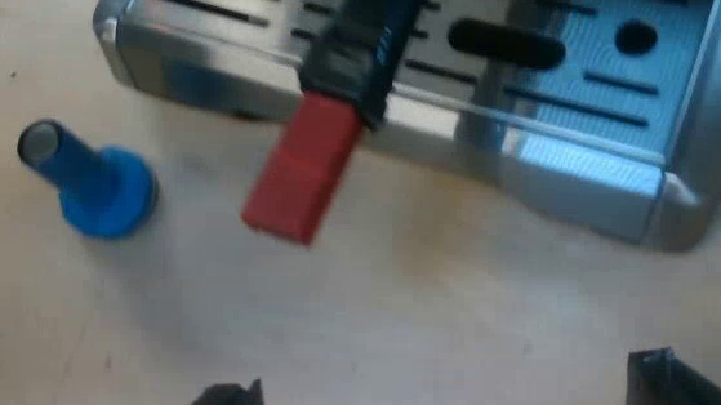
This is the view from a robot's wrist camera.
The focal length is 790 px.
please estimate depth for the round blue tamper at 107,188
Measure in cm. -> 41.2
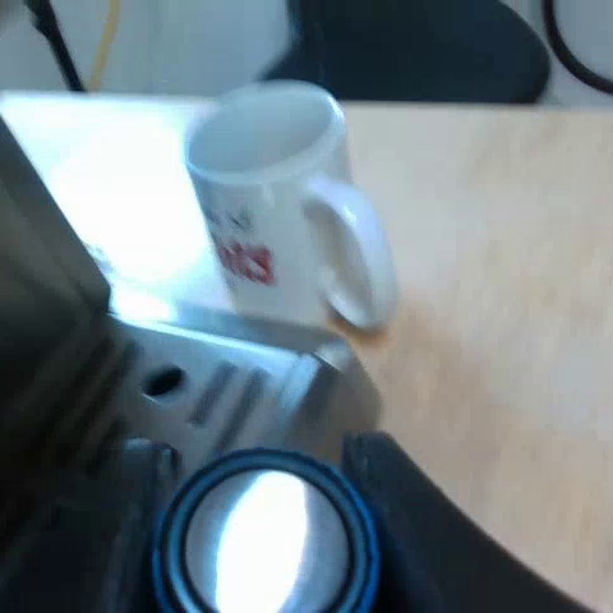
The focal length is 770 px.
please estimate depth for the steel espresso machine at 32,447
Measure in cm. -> 31.5
